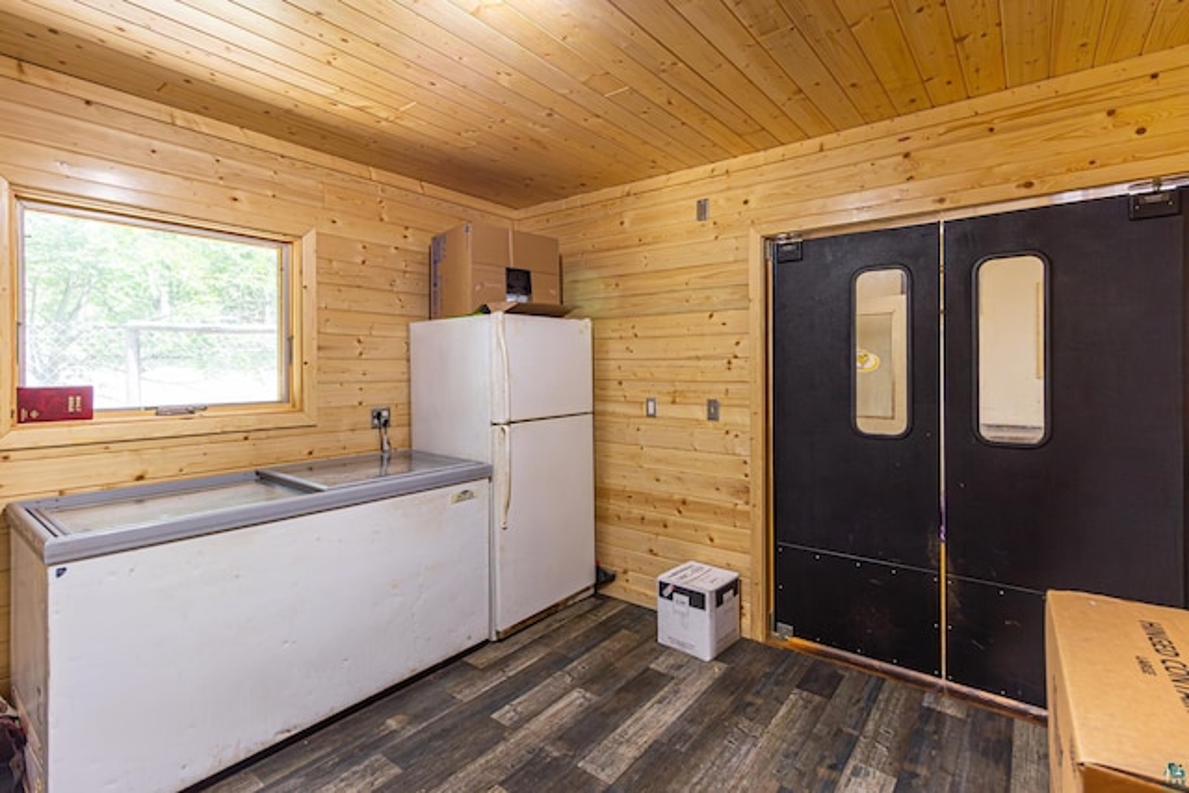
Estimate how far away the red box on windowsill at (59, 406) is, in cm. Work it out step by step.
Edges: (16, 405), (93, 404)
True span ≈ 29.3 cm
Span in pixels = √((93 - 16)² + (405 - 404)²) = 77 px
Focal length ≈ 580 px
Distance from the camera = focal length · true span / span in pixels = 580 · 29.3 / 77 = 220.7 cm
